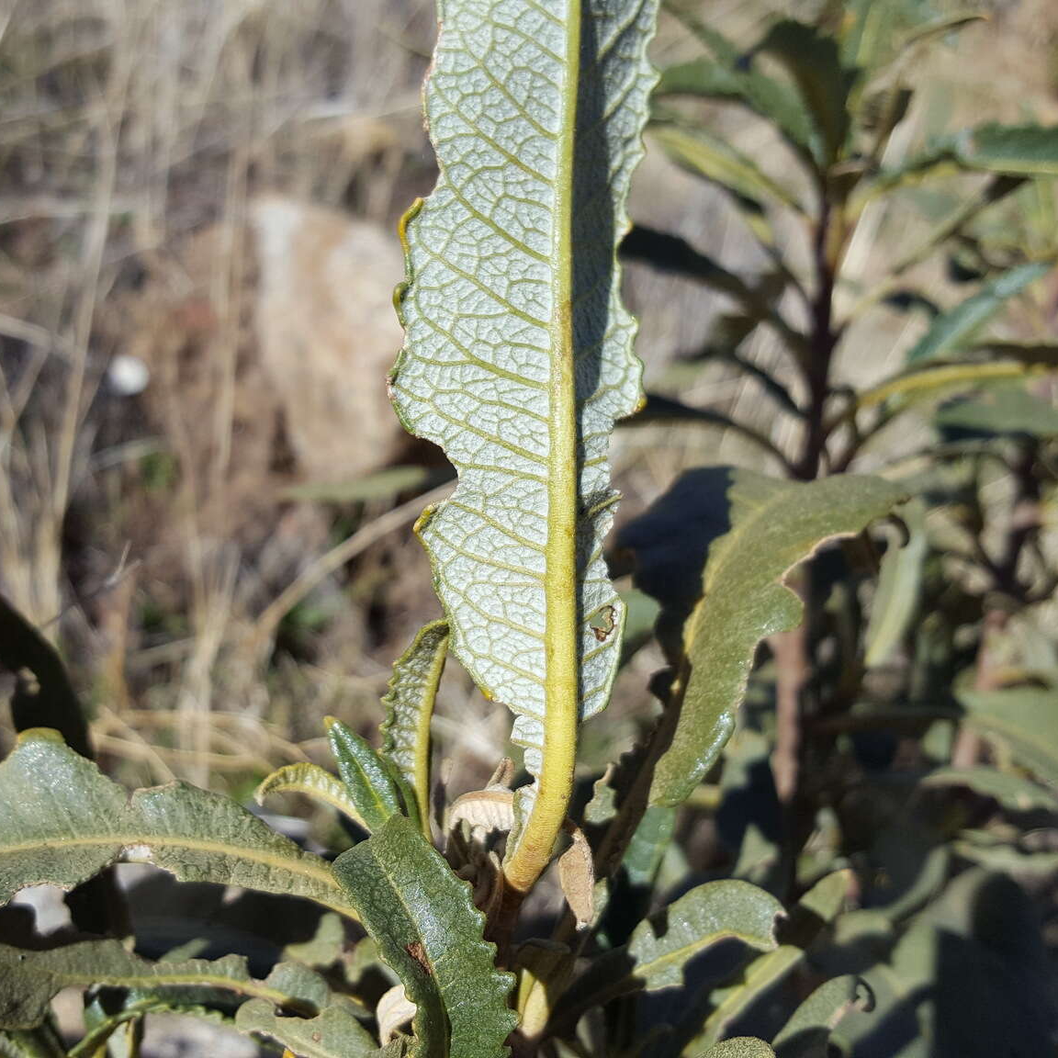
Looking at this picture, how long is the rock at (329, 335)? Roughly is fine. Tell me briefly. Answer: Roughly 17cm.
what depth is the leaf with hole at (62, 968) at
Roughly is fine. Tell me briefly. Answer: Maybe 22cm.
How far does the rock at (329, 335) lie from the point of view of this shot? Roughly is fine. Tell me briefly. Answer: It's about 86cm away.
